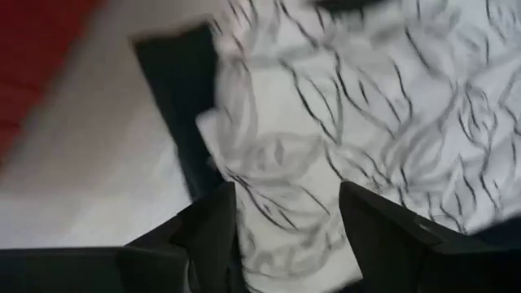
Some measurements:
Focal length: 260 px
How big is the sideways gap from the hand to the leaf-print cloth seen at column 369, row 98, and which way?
right by 90 mm
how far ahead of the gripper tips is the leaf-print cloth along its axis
approximately 153 mm
